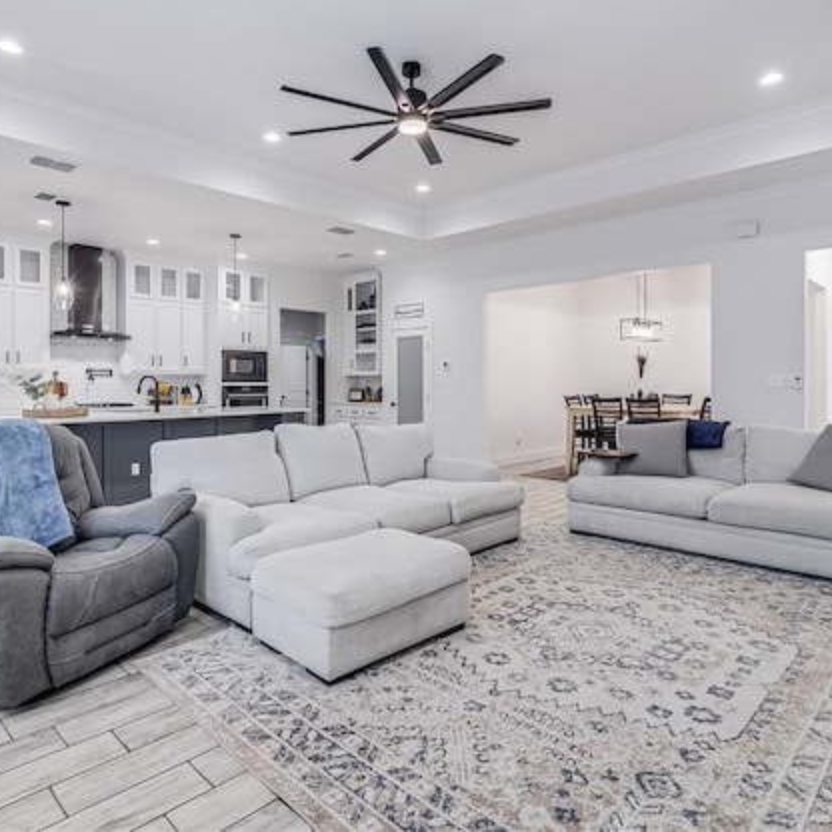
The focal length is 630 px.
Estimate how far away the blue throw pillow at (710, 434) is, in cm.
491.8
